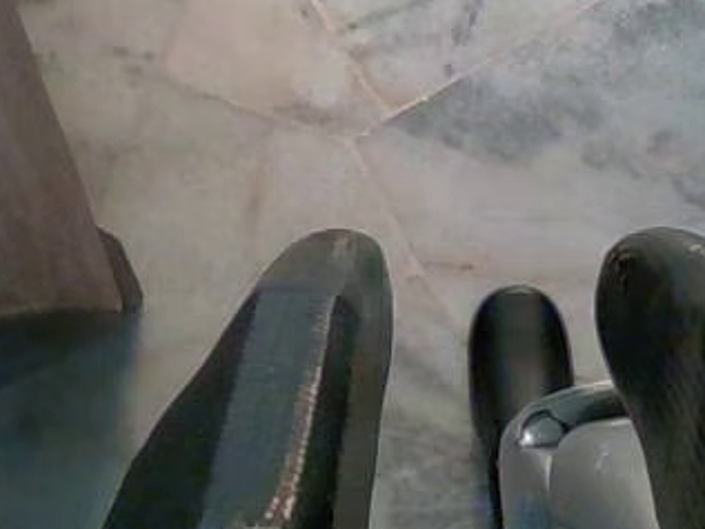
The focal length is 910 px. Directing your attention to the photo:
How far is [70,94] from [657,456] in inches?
26.74

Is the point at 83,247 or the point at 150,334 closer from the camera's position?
the point at 83,247

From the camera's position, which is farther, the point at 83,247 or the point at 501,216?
the point at 501,216

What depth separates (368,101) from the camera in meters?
0.663

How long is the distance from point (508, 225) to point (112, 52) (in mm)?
326

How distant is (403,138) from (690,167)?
20.7 centimetres

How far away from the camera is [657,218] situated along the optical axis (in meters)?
0.629

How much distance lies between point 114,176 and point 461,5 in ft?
0.948

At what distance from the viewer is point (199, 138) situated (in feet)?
2.251

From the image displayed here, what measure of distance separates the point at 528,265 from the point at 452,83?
0.143 m

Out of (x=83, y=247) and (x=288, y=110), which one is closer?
(x=83, y=247)

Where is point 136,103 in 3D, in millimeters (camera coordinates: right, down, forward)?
(-161, -122, 694)

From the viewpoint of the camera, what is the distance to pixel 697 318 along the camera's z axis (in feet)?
0.245

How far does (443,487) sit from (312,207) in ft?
0.731

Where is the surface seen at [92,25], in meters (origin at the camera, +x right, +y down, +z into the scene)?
(-0.197, -0.182, 0.700)

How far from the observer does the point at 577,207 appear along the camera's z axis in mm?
639

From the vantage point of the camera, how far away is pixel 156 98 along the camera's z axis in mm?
692

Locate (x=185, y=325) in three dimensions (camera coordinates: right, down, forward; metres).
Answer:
(-0.122, 0.044, 0.690)

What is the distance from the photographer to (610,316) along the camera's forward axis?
0.321 feet

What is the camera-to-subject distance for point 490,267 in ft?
2.132

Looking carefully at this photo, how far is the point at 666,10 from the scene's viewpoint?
2.054ft
